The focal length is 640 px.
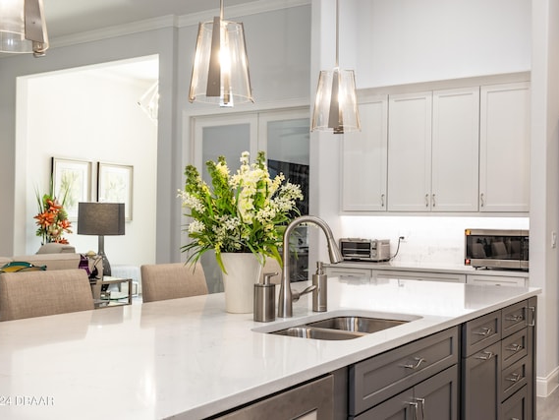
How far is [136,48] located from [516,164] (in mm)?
3955

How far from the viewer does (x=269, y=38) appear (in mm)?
5858

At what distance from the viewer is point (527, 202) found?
185 inches

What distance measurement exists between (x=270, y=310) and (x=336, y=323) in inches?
14.9

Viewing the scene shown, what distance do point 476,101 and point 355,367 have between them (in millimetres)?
3741

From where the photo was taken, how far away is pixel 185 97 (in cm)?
637

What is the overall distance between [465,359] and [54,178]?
672cm

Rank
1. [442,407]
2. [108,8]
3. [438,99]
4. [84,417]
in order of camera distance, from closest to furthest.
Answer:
[84,417] → [442,407] → [438,99] → [108,8]

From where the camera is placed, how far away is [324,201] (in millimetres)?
5283

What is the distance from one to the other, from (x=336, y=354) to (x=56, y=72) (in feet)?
21.3

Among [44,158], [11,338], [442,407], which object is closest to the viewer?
[11,338]

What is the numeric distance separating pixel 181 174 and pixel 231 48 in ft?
13.4

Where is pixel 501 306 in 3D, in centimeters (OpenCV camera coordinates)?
(95, 41, 272)

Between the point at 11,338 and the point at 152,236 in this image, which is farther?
the point at 152,236

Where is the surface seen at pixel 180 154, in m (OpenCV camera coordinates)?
(-0.98, -0.54, 6.37)

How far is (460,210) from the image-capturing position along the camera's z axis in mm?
4991

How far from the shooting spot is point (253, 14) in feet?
19.5

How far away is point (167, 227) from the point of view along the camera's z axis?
20.8 ft

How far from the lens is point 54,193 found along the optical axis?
8031 mm

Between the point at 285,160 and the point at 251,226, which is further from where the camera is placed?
the point at 285,160

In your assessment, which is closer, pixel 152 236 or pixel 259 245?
pixel 259 245

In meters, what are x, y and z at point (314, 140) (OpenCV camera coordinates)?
(0.29, -0.57, 5.19)

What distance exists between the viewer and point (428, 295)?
290 centimetres
